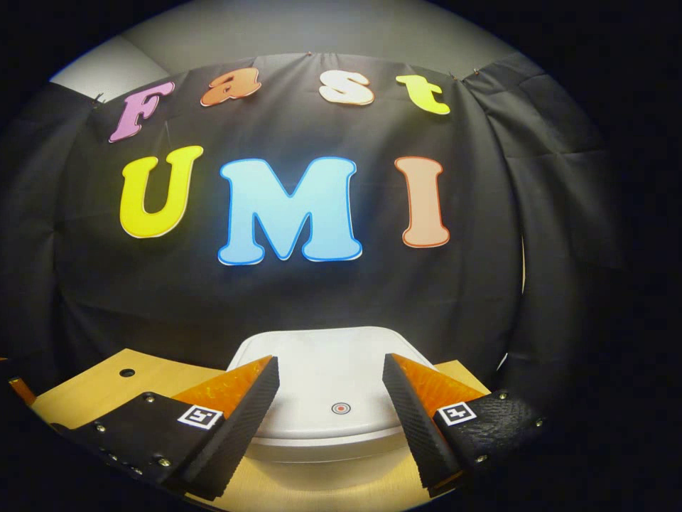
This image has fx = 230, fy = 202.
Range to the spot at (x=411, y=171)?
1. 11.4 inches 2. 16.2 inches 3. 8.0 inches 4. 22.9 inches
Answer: 4
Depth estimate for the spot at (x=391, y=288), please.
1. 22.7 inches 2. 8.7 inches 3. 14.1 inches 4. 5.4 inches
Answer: 1
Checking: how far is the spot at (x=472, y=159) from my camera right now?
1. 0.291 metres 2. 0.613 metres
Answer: 2
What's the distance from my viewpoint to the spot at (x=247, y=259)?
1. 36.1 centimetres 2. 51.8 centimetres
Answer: 2
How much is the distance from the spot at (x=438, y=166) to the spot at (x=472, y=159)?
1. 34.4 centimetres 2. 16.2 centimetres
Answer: 2
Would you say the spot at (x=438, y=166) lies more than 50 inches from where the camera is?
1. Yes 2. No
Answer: 2
